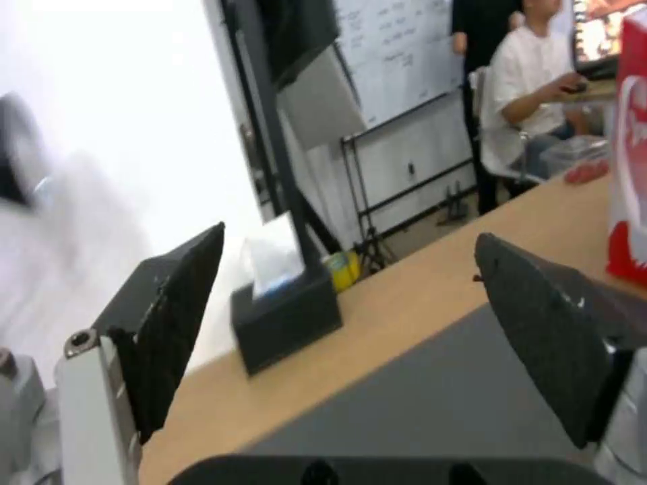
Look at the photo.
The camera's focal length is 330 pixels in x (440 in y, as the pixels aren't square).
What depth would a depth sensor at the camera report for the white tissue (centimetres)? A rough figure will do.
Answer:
66
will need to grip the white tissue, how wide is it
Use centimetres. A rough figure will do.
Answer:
11
